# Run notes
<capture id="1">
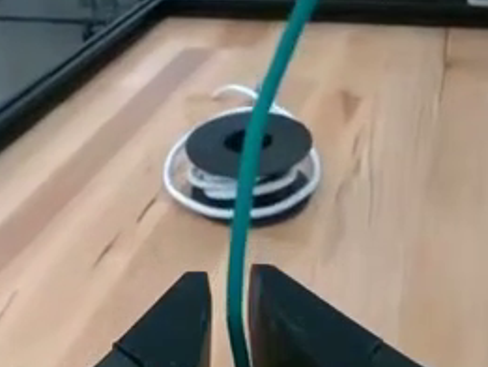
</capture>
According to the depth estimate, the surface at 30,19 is 297 centimeters from the camera.
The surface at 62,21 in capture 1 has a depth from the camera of 293 centimeters.
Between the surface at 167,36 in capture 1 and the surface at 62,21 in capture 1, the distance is 259 centimeters.
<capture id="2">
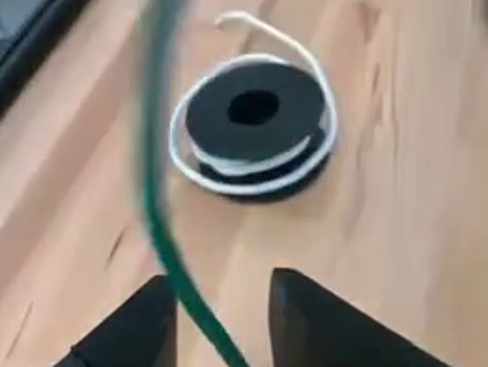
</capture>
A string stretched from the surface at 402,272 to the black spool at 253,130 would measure 9 centimeters.
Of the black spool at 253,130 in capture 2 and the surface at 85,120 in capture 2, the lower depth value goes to the black spool at 253,130 in capture 2.
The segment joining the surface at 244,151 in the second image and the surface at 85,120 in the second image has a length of 13 centimeters.
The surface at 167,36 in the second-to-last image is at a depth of 57 centimeters.
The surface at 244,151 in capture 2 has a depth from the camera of 28 centimeters.
